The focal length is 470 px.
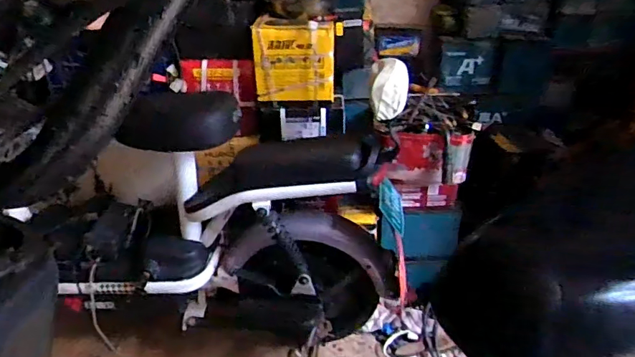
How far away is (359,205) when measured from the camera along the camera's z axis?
4.516ft

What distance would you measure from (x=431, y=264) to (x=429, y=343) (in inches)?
8.76

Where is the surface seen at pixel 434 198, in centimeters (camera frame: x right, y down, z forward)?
(32.3, 5.4, 130.6)

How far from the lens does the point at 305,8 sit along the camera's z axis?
1216 millimetres

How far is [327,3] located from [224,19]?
26.4 centimetres

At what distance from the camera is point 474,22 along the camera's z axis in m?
1.461

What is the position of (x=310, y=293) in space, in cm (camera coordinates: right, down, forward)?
(-1.6, 26.9, 111.0)

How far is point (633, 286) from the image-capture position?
56.0 cm

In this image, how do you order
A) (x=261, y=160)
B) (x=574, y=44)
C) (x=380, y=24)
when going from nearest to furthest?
(x=261, y=160)
(x=574, y=44)
(x=380, y=24)

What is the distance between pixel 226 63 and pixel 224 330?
69.6 centimetres

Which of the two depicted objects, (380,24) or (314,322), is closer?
(314,322)

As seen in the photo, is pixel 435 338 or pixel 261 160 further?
pixel 435 338

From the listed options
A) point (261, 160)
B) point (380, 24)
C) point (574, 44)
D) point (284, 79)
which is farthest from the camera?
point (380, 24)

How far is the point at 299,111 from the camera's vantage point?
1.212 metres

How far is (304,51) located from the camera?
3.742ft

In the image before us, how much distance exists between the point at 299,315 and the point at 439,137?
55.4 cm

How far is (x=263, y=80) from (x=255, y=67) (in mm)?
37

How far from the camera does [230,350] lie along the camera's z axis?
1.248 metres

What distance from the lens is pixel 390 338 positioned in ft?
4.537

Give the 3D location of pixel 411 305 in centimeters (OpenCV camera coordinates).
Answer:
(28.0, 37.9, 141.1)

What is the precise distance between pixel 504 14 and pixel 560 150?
517 mm

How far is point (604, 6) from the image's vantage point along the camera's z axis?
1227 mm
